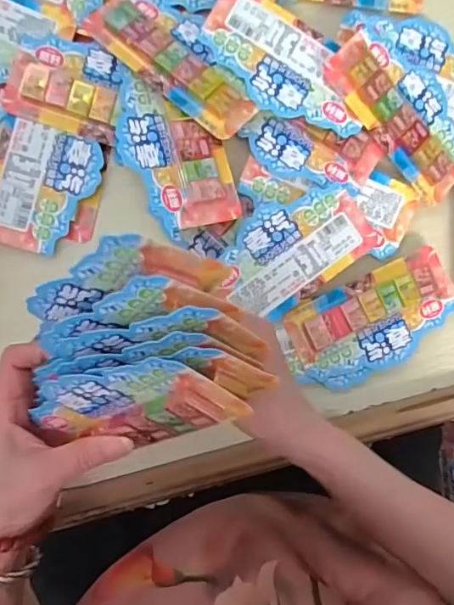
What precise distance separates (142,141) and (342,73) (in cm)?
16.7

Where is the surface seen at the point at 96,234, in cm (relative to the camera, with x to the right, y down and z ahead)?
(-10.6, -5.4, 41.3)

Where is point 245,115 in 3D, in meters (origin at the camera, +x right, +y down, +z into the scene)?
(0.015, -0.144, 0.401)

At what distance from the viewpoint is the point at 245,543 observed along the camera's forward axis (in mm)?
270

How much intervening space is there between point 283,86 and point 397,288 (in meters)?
0.186

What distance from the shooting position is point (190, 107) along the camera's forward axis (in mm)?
393

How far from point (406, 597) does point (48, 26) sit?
485 mm

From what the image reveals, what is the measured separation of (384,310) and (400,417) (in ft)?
0.303

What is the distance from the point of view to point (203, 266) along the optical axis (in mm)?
245

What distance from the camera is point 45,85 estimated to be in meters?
0.399

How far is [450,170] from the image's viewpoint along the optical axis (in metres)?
0.434

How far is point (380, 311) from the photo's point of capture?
1.352ft

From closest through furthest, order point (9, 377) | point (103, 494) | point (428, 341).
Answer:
1. point (9, 377)
2. point (103, 494)
3. point (428, 341)

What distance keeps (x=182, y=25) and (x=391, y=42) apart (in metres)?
0.175

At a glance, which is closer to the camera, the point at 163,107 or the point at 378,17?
the point at 163,107

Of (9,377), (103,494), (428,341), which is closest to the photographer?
(9,377)

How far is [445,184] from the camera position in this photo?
0.437 metres

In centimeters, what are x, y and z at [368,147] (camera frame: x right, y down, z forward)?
(11.7, -12.6, 42.1)

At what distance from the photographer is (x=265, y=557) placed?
252mm

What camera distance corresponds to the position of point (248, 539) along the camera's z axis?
0.272 m

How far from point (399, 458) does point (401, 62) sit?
44.2cm
